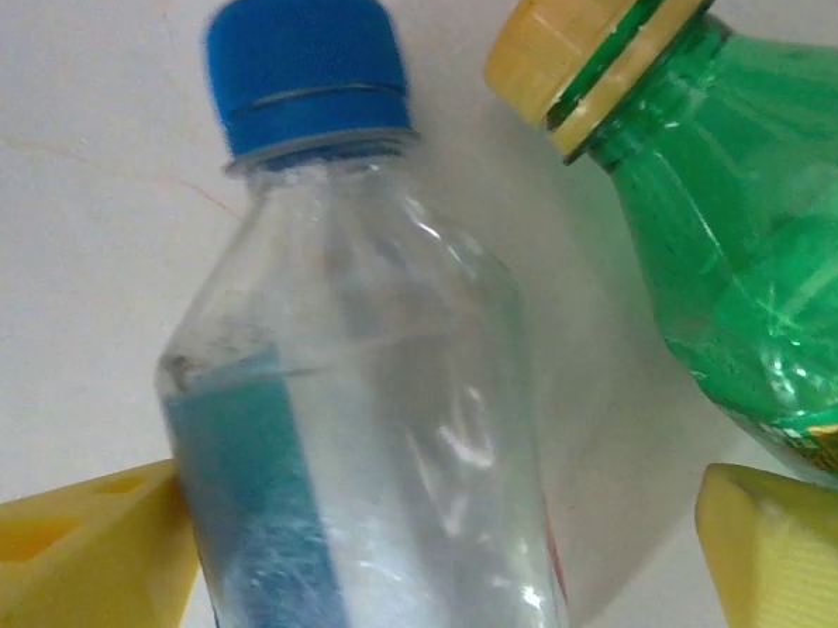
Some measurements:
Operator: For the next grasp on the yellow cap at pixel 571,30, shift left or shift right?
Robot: right
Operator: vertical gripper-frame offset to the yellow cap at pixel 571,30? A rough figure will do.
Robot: 7 cm up
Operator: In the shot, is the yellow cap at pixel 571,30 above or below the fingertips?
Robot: above
